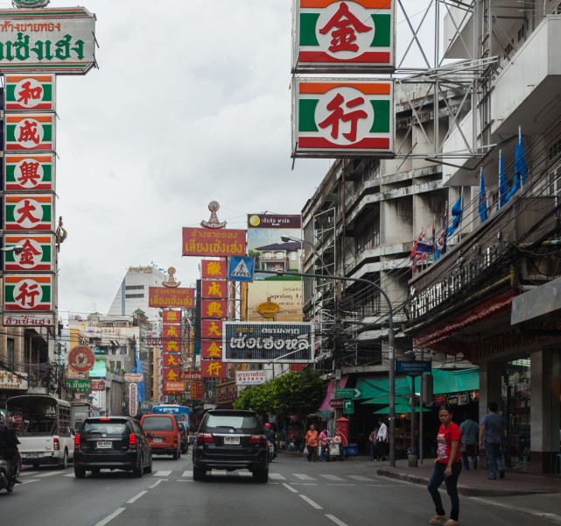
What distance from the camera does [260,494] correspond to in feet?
64.9

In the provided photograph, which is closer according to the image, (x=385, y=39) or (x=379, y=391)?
(x=385, y=39)

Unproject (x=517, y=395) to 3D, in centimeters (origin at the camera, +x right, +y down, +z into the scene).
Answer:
(704, 393, 2862)

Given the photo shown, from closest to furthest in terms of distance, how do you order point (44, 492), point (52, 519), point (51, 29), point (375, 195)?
point (52, 519)
point (44, 492)
point (51, 29)
point (375, 195)

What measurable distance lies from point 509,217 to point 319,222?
1750 inches

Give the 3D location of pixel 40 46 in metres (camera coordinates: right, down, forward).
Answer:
(-10.69, -9.61, 43.00)

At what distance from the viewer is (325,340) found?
2012 inches

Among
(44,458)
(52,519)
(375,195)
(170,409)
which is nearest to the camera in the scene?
(52,519)

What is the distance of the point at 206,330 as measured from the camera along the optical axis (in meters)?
70.6

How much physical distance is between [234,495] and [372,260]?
34.1m

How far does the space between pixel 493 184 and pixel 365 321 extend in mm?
25189

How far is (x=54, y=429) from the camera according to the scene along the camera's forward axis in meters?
38.9

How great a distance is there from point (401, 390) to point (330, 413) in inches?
287

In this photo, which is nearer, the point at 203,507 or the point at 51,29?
the point at 203,507

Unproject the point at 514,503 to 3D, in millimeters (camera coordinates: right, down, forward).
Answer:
(4495, 4622, 18562)

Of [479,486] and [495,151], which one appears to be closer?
[479,486]

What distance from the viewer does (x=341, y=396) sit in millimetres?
48500

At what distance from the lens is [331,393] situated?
2232 inches

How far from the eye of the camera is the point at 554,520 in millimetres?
15664

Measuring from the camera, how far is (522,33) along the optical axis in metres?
28.0

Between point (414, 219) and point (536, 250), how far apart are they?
2966 centimetres

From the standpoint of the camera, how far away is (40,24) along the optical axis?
144ft

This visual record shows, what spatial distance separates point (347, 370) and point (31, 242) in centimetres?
1960
